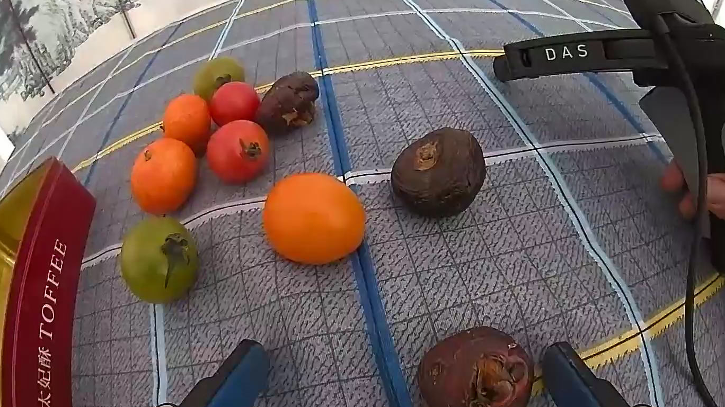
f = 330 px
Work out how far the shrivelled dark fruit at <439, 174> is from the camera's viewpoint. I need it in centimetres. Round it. about 12 centimetres
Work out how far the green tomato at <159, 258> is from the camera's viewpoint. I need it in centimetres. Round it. about 10 centimetres
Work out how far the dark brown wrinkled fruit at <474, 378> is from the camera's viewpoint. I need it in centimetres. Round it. about 9 centimetres
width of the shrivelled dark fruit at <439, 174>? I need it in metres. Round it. about 0.04 metres
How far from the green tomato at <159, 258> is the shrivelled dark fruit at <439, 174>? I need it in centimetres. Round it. about 11 centimetres
